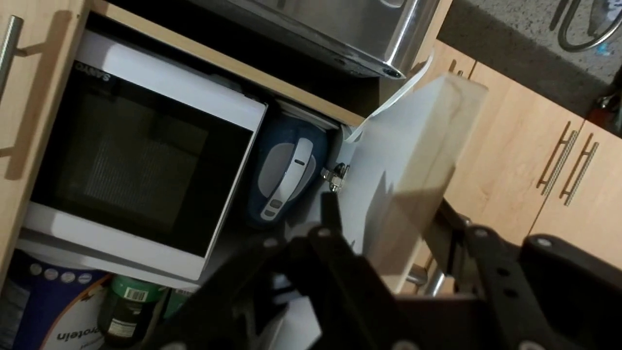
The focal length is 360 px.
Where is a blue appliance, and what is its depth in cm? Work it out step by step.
Location: (289, 175)
Endpoints: (264, 227), (302, 120)
Size in pixels = sqrt((302 - 264)^2 + (227 - 120)^2) = 114 px
Actual size: about 20.9 cm
Distance from the camera = focal length * actual size / size in pixels = 360 * 20.9 / 114 = 66.0 cm
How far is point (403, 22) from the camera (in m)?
0.420
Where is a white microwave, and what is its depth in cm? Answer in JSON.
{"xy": [146, 146], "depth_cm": 49.0}
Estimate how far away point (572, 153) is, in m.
1.120
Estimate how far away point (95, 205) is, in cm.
49.5
